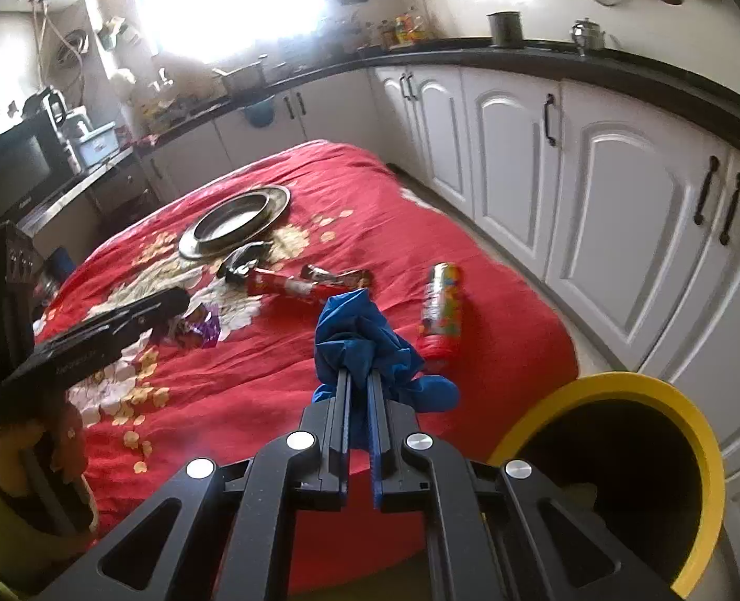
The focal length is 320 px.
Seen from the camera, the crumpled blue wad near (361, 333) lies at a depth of 13 centimeters.
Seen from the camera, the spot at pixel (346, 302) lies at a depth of 13 centimeters.
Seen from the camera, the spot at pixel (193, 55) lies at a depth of 128 centimeters.
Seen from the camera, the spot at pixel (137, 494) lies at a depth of 18 centimeters.
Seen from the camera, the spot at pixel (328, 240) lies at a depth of 37 centimeters.
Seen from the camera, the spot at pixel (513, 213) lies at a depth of 89 centimeters.
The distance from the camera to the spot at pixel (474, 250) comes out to 32 centimeters.
